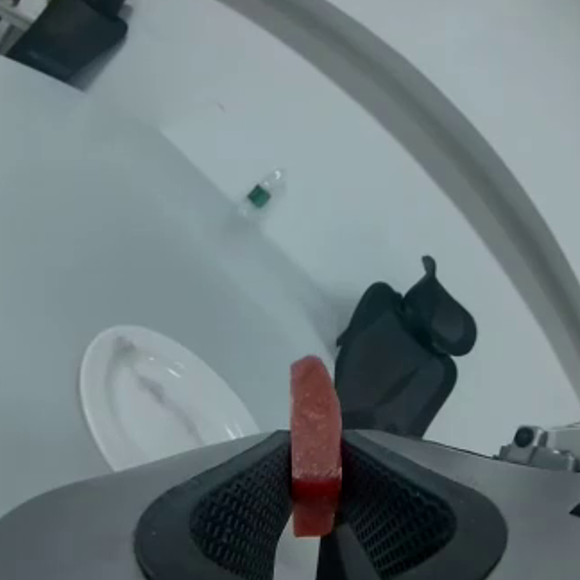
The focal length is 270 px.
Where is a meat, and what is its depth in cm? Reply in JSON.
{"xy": [315, 423], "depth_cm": 10.1}
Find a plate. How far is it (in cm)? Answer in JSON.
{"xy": [151, 396], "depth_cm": 16.8}
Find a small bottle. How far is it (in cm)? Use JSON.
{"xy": [258, 190], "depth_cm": 84.2}
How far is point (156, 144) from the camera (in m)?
0.70
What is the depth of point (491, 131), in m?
0.63
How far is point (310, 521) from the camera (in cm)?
9.2
